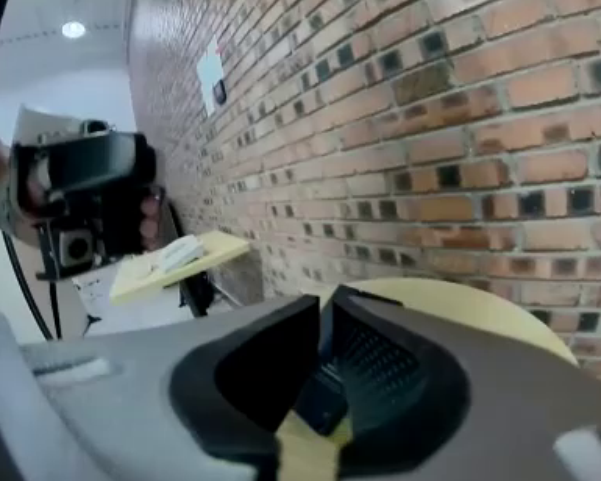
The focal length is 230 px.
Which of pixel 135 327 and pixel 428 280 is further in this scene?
pixel 135 327

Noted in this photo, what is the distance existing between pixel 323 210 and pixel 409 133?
34.5cm

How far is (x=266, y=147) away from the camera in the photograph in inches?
30.81

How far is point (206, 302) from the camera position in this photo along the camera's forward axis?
7.301ft

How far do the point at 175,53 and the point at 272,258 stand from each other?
1.528 metres

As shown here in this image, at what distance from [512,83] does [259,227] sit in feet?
3.267

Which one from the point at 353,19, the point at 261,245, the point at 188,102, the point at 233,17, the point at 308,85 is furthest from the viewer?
the point at 188,102

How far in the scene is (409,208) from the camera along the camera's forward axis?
0.468 m

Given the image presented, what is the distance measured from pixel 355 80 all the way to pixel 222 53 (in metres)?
0.721

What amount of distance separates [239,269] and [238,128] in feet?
3.007

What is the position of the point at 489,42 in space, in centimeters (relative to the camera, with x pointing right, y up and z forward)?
(29.4, 28.8, 21.0)

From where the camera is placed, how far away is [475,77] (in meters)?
0.255

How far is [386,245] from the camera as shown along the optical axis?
562 millimetres

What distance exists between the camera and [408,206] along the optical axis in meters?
0.468

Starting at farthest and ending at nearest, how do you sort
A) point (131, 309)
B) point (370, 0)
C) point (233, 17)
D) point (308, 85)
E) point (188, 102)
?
point (131, 309), point (188, 102), point (233, 17), point (308, 85), point (370, 0)

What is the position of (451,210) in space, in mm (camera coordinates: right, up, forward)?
(289, 47, 397)

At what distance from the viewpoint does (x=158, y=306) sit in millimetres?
2463

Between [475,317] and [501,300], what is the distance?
0.065m

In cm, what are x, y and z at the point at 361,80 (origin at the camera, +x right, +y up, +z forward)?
(12.7, 33.5, 40.9)

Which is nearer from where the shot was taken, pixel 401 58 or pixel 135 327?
pixel 401 58

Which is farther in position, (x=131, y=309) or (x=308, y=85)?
(x=131, y=309)

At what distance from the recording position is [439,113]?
1.083 ft

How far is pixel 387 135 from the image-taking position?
0.427 meters
